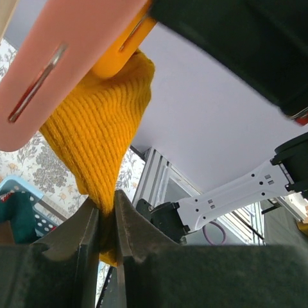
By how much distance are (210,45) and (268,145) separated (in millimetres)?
753

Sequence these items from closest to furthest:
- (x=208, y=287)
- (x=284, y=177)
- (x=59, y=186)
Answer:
(x=208, y=287)
(x=284, y=177)
(x=59, y=186)

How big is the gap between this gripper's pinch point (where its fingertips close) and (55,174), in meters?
0.462

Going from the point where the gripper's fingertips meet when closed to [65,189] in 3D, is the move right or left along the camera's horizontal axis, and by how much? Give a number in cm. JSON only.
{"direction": "left", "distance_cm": 16.4}

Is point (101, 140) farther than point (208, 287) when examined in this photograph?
Yes

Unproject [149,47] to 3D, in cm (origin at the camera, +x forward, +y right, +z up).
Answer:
(69.6, -1.5, 26.7)

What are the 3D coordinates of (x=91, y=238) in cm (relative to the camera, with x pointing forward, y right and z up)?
(8.2, -1.9, -2.6)

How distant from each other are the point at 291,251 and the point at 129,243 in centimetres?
4.7

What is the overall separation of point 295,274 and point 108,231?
9.1cm

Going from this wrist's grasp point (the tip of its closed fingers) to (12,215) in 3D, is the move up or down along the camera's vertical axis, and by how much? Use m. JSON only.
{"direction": "down", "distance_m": 0.075}

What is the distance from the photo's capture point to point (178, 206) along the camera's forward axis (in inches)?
21.58

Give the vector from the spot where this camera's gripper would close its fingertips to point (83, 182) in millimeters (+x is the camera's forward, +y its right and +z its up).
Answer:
(-30, -6, 8)

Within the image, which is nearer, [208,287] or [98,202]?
[208,287]

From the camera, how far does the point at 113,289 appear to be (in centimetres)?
53.0

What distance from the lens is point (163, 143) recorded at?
2.848 feet

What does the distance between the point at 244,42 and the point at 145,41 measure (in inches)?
24.16

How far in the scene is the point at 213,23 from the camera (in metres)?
0.116

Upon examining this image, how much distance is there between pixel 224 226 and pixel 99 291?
55.7 centimetres

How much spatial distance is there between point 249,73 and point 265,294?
11.8cm

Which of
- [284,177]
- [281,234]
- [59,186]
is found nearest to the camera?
[284,177]

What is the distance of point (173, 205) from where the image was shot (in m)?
0.552

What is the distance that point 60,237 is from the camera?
78mm

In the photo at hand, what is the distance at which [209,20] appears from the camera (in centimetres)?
11.4

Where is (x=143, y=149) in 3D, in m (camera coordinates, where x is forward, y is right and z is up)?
(0.877, -0.037, 0.015)

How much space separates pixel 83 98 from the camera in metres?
0.121

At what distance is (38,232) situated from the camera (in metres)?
0.456

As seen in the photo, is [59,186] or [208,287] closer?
[208,287]
